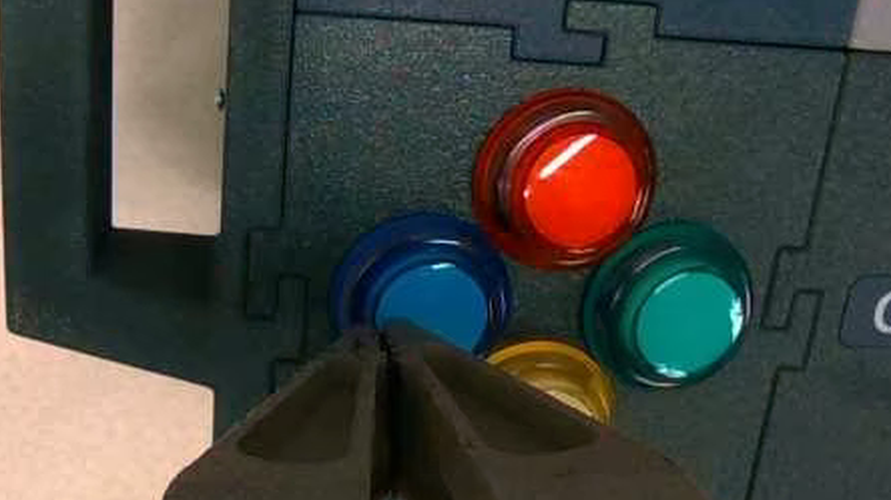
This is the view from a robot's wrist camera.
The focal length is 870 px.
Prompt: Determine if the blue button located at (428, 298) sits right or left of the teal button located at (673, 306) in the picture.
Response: left

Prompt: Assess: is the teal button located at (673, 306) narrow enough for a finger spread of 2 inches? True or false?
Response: true

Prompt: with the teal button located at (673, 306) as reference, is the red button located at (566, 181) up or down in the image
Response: up

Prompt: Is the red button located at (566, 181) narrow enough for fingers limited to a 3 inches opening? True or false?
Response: true

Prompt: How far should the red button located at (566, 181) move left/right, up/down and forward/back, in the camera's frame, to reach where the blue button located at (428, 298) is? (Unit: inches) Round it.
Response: 1 inch to the left; 1 inch down; 0 inches forward

